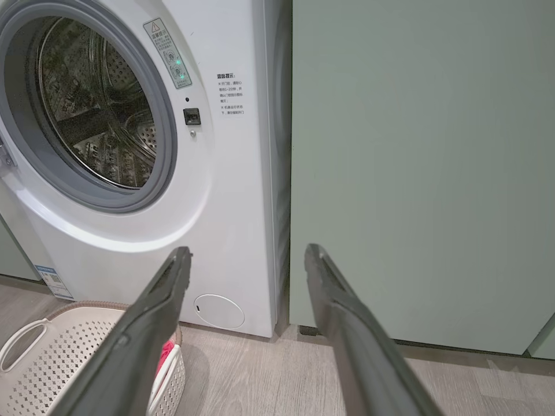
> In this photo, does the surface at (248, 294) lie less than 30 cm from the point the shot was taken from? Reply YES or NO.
NO
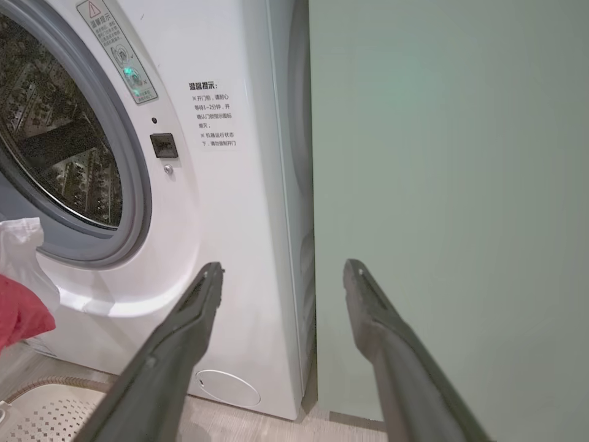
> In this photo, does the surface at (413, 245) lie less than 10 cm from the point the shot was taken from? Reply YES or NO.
NO
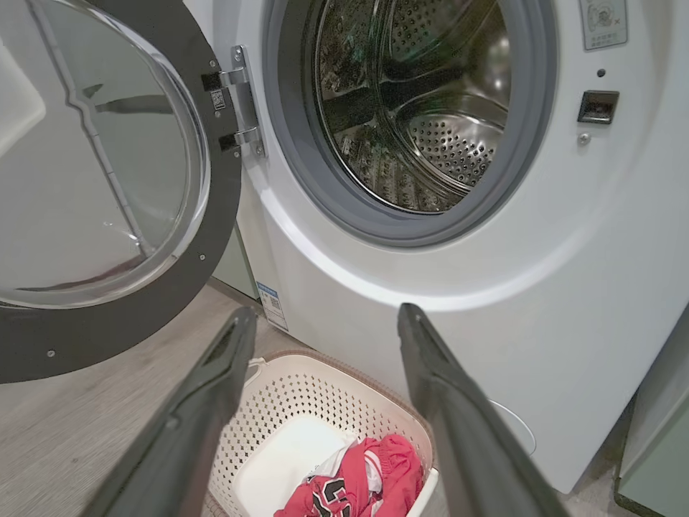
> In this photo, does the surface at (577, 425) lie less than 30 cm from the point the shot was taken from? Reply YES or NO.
NO
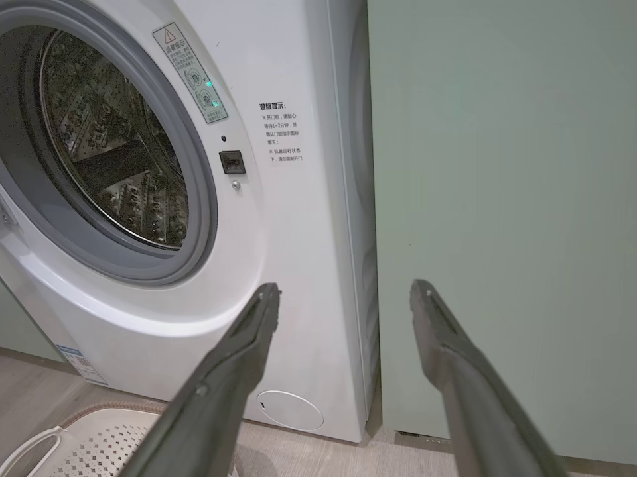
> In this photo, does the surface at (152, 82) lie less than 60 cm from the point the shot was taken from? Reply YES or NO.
YES
